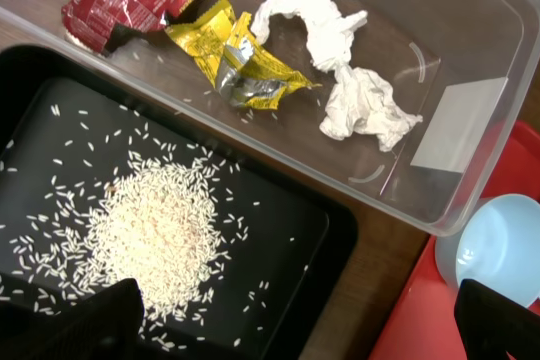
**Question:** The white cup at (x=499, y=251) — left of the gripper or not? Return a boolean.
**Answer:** False

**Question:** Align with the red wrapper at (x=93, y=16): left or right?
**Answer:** Left

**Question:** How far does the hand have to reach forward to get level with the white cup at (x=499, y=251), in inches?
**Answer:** 8.5 in

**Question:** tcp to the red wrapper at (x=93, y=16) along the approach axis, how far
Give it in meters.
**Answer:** 0.167 m

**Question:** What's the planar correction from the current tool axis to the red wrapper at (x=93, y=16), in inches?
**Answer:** Left by 5.4 in, then up by 3.0 in

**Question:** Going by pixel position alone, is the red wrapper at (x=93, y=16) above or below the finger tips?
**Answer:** Above

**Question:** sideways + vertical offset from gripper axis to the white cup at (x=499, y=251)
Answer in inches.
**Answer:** Right by 8.6 in, then down by 6.1 in

